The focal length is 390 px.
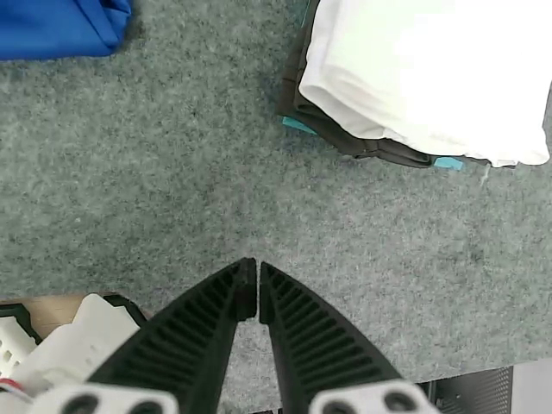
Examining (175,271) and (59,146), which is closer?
(59,146)

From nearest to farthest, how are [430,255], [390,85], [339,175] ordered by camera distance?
[390,85]
[339,175]
[430,255]

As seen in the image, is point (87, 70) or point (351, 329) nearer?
point (351, 329)

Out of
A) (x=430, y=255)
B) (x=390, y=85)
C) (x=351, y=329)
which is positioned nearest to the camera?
(x=351, y=329)

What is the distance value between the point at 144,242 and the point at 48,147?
0.232ft

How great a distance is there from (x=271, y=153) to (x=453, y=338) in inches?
8.27

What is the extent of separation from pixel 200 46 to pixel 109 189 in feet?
0.314

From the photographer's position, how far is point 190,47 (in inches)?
8.66

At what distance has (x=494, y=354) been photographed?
0.327 meters

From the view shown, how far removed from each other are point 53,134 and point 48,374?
0.130m

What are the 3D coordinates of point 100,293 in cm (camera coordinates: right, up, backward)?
(-10.5, -4.9, -22.4)

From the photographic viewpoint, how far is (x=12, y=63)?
196 millimetres

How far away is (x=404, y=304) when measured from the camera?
29.3cm

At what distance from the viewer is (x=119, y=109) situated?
0.214 m

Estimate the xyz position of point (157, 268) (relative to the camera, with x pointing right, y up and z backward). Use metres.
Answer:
(-0.076, -0.036, -0.232)

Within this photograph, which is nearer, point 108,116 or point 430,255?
point 108,116

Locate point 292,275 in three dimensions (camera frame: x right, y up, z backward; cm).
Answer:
(0.5, -4.6, -26.1)

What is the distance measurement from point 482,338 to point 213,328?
11.65 inches

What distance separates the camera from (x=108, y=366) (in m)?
0.082

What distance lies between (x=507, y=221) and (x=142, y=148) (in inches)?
10.89

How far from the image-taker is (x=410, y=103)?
0.194 meters

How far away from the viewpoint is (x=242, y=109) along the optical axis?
0.768 feet

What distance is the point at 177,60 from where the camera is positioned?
0.219 m
